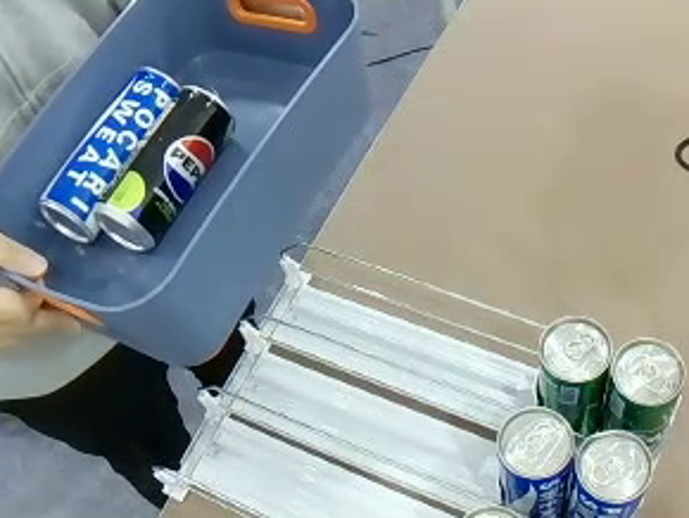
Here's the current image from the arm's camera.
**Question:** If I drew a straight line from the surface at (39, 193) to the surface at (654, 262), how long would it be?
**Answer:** 0.54 metres

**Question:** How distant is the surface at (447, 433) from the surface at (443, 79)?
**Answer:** 0.42 metres

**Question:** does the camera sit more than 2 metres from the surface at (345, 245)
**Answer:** nope

